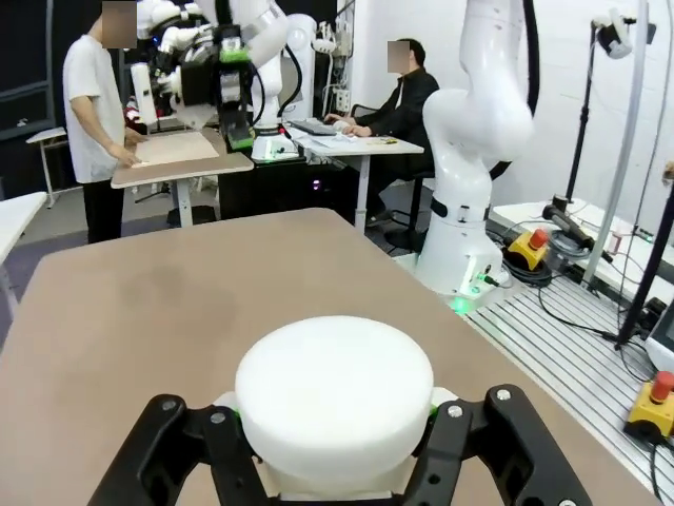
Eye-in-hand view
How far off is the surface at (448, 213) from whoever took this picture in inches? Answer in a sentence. Seen from the camera, the surface at (448, 213) lies at a depth of 27.0 inches.
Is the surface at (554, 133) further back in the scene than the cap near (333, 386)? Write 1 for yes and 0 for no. 1
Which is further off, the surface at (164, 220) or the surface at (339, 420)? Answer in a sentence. Of the surface at (164, 220) and the surface at (339, 420), the one with the larger depth is the surface at (164, 220).
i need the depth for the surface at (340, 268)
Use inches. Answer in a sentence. The surface at (340, 268) is at a depth of 22.4 inches.
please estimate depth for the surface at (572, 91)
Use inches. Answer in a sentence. The surface at (572, 91) sits 73.3 inches from the camera.
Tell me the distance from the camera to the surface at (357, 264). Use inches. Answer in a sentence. The z-distance from the camera to the surface at (357, 264) is 23.0 inches.
